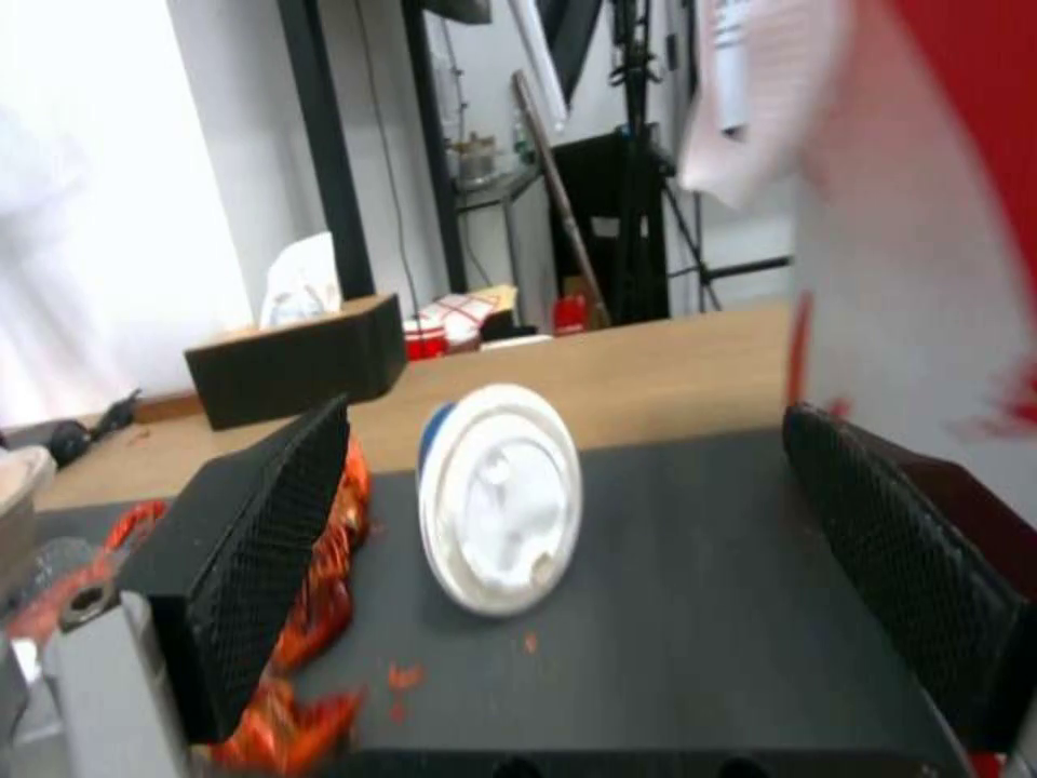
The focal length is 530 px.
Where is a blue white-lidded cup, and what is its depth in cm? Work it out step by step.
Position in the image: (498, 463)
Edges: (419, 503), (581, 496)
Span in the image = √((581 - 419)² + (503 - 496)²) = 162 px
True span ≈ 8.5 cm
Depth = focal length · true span / span in the image = 530 · 8.5 / 162 = 27.8 cm
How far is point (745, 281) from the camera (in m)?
2.601
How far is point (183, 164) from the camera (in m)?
0.662
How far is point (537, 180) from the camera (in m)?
2.306
